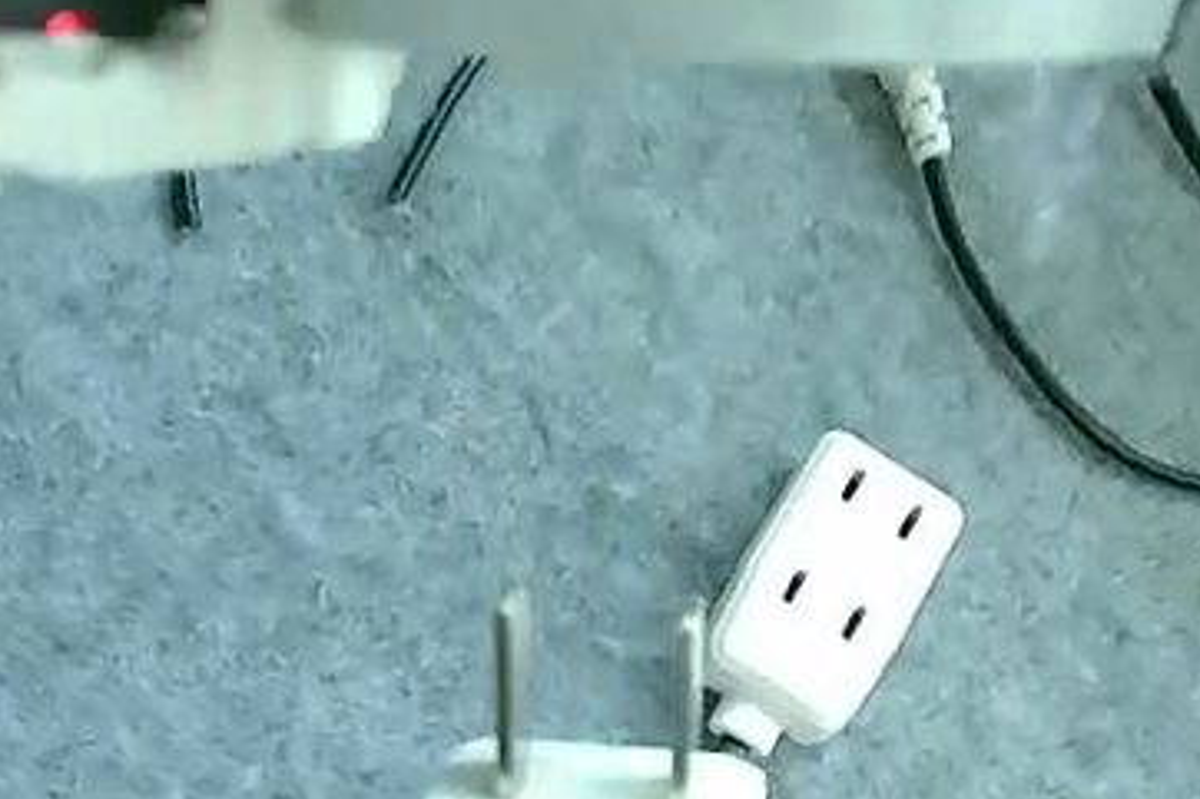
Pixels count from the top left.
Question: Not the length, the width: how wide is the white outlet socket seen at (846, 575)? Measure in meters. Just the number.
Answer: 0.031

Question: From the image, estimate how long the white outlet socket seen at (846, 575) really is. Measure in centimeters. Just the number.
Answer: 4.9

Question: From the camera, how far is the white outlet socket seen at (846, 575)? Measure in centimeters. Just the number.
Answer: 25.6

